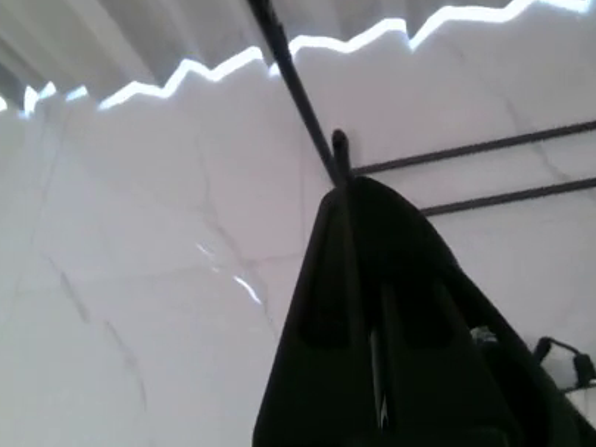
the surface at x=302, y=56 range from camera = 1.35m
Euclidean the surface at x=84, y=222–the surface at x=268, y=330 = 0.63m
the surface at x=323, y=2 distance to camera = 1.22m
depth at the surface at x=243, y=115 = 1.32m
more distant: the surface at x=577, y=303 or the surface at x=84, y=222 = the surface at x=84, y=222
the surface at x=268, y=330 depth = 1.05m
